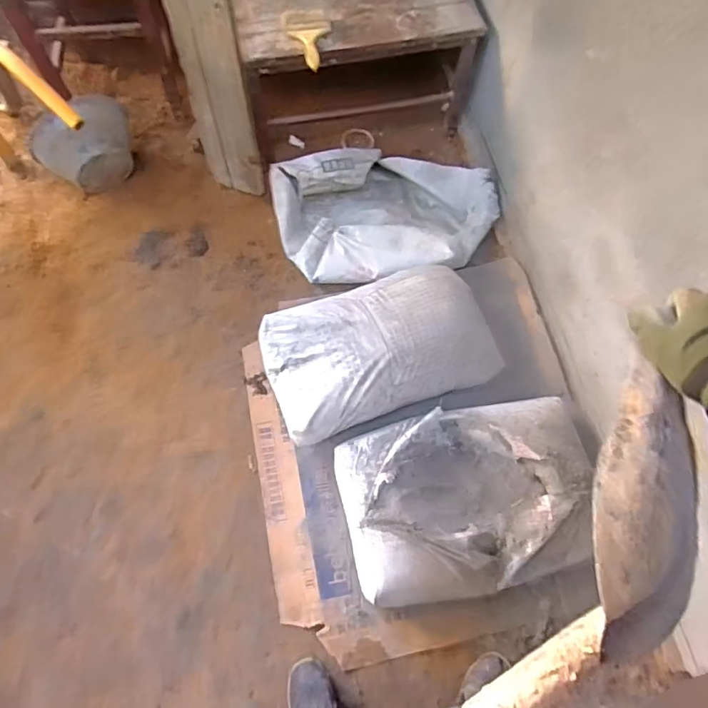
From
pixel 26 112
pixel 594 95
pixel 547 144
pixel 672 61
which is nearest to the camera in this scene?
pixel 672 61

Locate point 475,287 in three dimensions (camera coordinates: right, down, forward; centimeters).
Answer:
(40.0, -21.9, 170.8)

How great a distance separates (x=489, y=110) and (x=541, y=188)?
0.450 meters

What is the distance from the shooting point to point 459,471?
4.748ft

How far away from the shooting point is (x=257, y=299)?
1.698 meters

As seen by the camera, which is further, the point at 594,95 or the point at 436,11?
the point at 436,11

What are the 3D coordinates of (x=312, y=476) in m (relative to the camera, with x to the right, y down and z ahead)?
(-0.114, 0.339, 1.439)

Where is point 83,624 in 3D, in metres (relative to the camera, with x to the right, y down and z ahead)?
(-0.682, 0.680, 1.307)

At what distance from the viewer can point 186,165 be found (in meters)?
1.967

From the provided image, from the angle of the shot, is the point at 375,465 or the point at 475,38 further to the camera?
the point at 475,38

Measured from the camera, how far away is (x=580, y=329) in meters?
1.434

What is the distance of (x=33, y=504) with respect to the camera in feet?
4.793

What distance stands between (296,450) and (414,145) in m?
1.371

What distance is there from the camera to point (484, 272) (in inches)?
66.74

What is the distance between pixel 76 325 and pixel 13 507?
0.570 meters

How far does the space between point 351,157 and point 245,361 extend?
0.806 metres

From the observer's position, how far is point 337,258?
171.3cm

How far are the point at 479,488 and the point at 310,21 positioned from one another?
148.3 centimetres

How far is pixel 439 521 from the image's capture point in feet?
4.266

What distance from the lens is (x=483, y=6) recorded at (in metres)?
1.739

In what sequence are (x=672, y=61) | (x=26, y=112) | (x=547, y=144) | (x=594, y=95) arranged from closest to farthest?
(x=672, y=61) < (x=594, y=95) < (x=547, y=144) < (x=26, y=112)

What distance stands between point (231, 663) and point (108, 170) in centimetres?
158.4

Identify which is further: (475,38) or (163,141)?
(163,141)
